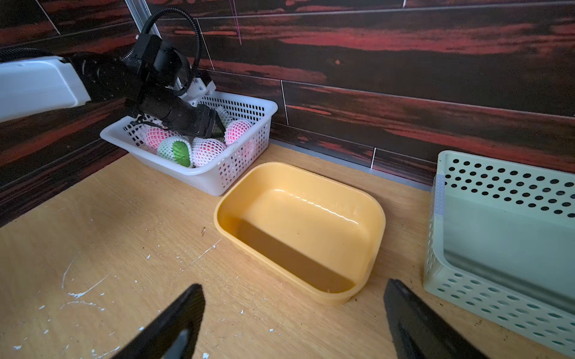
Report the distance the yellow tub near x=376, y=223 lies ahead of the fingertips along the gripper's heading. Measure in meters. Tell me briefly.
0.176 metres.

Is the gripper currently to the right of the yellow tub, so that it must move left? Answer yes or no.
no

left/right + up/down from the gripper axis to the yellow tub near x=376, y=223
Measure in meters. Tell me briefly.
You'd move 0.124 metres to the right and 0.101 metres down.

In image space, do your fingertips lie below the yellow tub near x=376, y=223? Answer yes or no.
Yes.

